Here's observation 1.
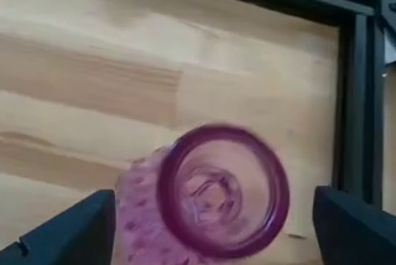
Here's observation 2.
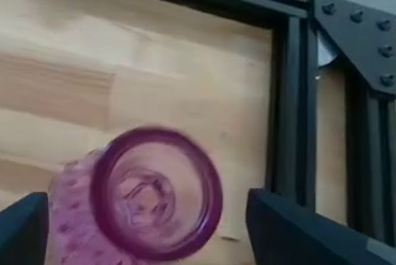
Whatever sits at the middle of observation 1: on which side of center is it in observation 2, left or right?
left
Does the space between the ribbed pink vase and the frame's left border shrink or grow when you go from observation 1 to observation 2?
shrink
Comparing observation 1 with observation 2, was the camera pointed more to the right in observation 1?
no
